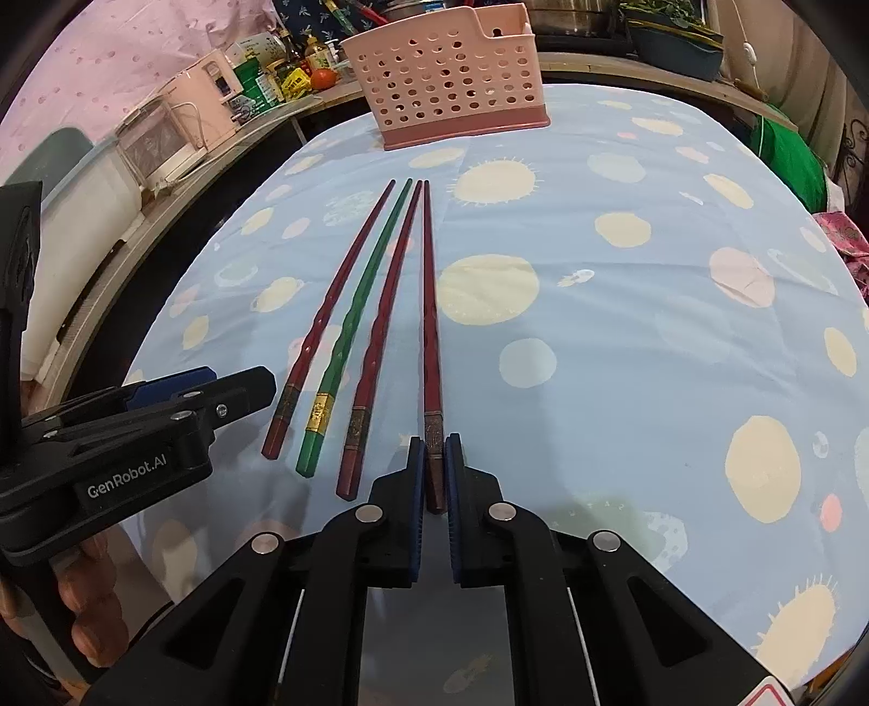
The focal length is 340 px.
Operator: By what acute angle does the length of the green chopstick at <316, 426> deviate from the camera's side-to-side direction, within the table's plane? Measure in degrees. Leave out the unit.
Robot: 71
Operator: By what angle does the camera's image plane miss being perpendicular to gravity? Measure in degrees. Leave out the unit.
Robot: 37
